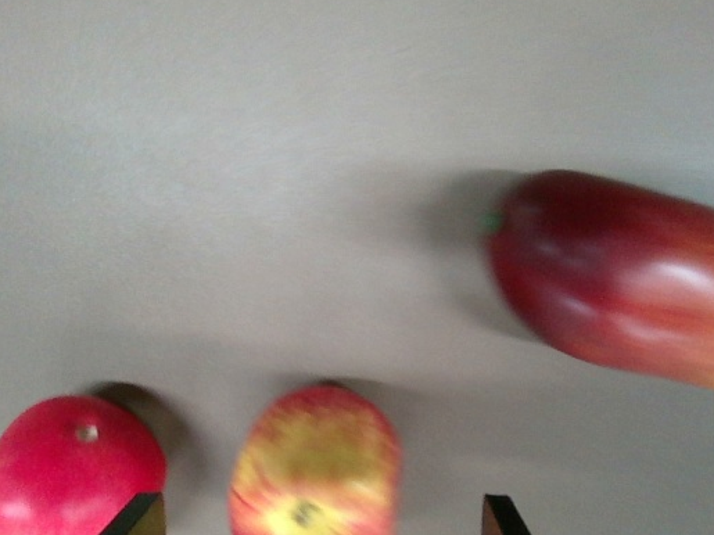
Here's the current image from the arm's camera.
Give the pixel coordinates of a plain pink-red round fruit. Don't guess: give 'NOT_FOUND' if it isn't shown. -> 58,485
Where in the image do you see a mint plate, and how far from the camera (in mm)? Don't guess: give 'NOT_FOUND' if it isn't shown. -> NOT_FOUND
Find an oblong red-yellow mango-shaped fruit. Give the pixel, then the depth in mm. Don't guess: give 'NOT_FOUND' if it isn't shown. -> 643,279, 167mm
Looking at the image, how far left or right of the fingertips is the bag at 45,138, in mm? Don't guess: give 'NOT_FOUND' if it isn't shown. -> NOT_FOUND
